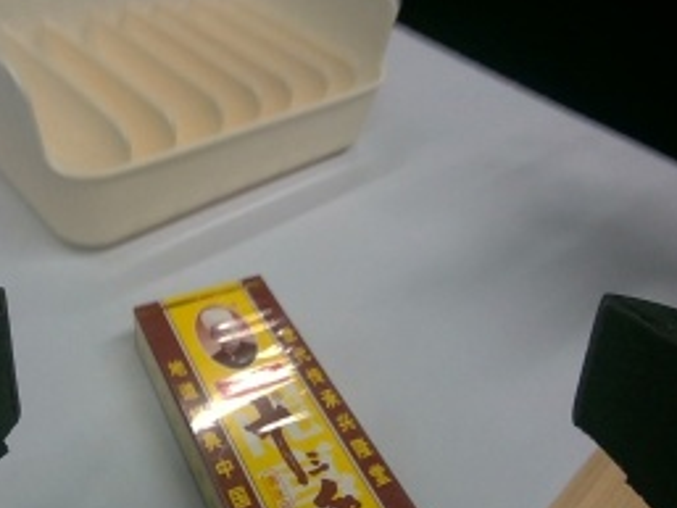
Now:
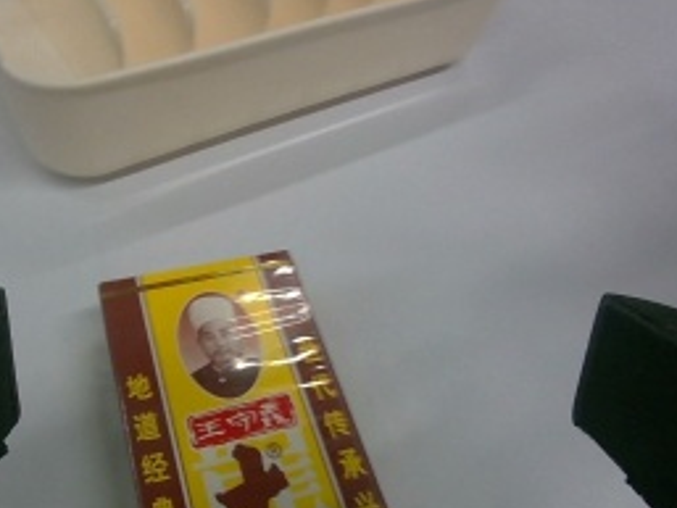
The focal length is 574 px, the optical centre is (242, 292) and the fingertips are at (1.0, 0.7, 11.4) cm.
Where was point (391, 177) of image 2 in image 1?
[320, 227]
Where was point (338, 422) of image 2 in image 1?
[316, 375]
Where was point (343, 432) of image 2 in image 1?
[320, 380]
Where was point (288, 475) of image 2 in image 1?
[289, 409]
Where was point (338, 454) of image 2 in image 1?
[320, 394]
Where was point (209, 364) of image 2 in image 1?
[222, 349]
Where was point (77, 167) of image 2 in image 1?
[95, 237]
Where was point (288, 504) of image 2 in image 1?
[293, 426]
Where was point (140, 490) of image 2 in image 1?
[191, 432]
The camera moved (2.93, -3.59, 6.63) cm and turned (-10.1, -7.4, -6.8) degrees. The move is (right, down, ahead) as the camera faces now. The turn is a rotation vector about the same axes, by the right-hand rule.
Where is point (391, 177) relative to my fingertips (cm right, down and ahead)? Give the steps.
Same point in image 1: (320, 227)
Lens distortion: small
Corrected for the turn = (320, 227) rotated by (10.1, 7.4, 6.8) degrees = (416, 133)
Disparity in y = 133 - 177 = -44 px
Pixels from centre = 133 - 292 = -159 px
Depth = (focal length × move down - pixels from centre × move ahead) / disparity = (574 × (-3.59) - (-159) × 6.63) / (-44) = (-2060.66 - (-1054.17)) / (-44) = -1006.49 / (-44) = 22.9 cm
Right of the camera = (x - centre x) × depth / focal length = (391 - 242) × 22.9 / 574 = 5.9 cm
Down from the camera = (y - centre y) × depth / focal length = (177 - 292) × 22.9 / 574 = -4.6 cm
Offset = (right, down, depth) - fingertips = (5.9, -4.6, 22.9) - (1.0, 0.7, 11.4) = (4.9, -5.3, 11.5) cm
Would the fingertips close on that exact spot? no
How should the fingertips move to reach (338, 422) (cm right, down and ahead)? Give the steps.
Same point in image 1: (316, 375)
Lens distortion: small
Corrected for the turn = (316, 375) rotated by (10.1, 7.4, 6.8) degrees = (387, 287)
Disparity in y = 287 - 422 = -135 px
Pixels from centre = 287 - 292 = -5 px
Depth = (focal length × move down - pixels from centre × move ahead) / disparity = (574 × (-3.59) - (-5) × 6.63) / (-135) = (-2060.66 - (-33.15)) / (-135) = -2027.51 / (-135) = 15.0 cm
Right of the camera = (x - centre x) × depth / focal length = (338 - 242) × 15.0 / 574 = 2.5 cm
Down from the camera = (y - centre y) × depth / focal length = (422 - 292) × 15.0 / 574 = 3.4 cm
Offset = (right, down, depth) - fingertips = (2.5, 3.4, 15.0) - (1.0, 0.7, 11.4) = (1.5, 2.7, 3.6) cm
Would the fingertips close on that exact spot? no
